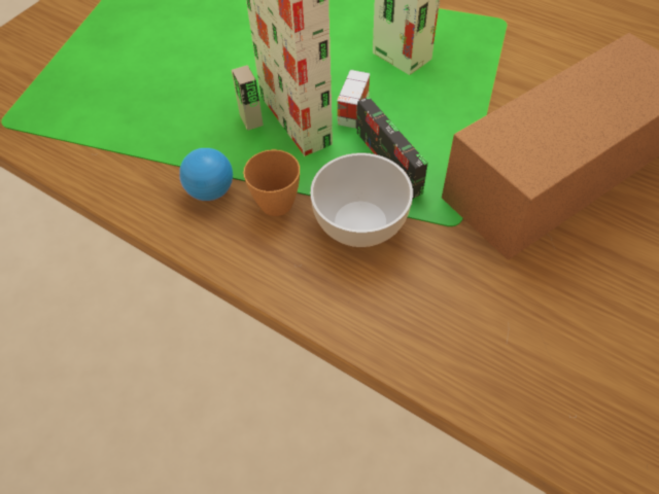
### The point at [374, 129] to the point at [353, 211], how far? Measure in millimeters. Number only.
97

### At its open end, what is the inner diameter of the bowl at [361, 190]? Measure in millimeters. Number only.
97

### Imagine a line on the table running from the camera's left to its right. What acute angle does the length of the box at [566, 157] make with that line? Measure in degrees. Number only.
36

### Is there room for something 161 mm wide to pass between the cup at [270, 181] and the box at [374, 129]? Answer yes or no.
No

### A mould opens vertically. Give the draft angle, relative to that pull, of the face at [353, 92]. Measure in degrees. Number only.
90

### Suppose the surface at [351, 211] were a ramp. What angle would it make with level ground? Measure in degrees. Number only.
0

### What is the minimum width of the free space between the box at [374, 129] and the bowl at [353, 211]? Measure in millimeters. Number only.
13

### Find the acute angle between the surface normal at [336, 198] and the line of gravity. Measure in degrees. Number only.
50

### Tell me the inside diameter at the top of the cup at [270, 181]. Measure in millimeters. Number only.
56

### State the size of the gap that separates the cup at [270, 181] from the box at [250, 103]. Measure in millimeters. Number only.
90

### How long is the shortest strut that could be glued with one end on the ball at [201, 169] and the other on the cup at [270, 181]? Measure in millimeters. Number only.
22

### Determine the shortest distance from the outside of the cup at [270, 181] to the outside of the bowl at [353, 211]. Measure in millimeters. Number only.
16

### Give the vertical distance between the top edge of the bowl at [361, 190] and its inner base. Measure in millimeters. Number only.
51

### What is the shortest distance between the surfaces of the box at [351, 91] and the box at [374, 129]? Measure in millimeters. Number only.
7

